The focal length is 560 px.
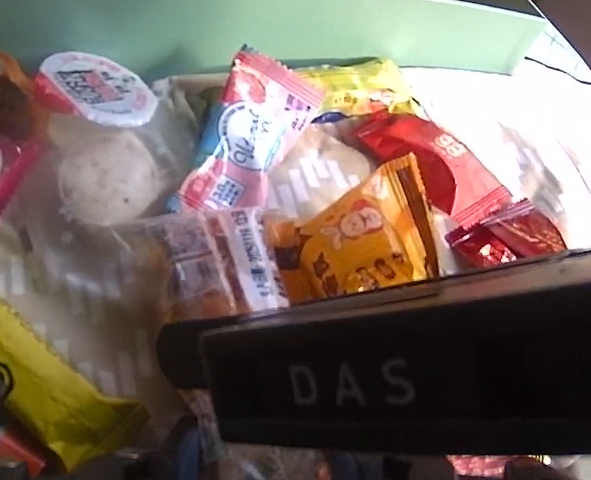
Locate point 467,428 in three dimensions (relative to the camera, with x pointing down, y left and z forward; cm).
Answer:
(2.2, -2.1, 6.2)

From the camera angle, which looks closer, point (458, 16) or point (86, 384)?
point (86, 384)

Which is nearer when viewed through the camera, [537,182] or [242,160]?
[242,160]

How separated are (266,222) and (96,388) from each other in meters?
0.09

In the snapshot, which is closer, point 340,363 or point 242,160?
point 340,363

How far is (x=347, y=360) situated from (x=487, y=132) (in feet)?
0.84

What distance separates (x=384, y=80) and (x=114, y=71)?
0.391 feet

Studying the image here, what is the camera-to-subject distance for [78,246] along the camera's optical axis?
18.6 cm

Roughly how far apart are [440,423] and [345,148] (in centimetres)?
20.5

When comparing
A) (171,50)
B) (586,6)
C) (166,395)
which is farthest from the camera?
(586,6)

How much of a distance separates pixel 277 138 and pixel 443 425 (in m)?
0.16

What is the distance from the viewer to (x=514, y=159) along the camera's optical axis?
0.954 feet

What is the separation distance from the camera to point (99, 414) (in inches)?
5.71

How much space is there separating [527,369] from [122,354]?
0.15m

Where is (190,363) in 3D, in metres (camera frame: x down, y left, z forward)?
(0.033, 0.028, 0.146)

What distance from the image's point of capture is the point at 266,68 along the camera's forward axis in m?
0.21

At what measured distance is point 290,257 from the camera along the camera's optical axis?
202mm

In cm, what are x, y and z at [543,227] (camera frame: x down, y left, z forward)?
(-0.8, -11.8, 24.9)

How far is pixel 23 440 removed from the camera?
0.14 m

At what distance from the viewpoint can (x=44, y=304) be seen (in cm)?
17.6

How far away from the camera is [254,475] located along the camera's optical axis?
0.14 metres

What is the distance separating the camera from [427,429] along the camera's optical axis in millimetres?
66

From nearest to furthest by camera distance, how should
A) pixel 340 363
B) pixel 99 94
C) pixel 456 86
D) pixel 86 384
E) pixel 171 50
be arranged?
1. pixel 340 363
2. pixel 86 384
3. pixel 99 94
4. pixel 171 50
5. pixel 456 86
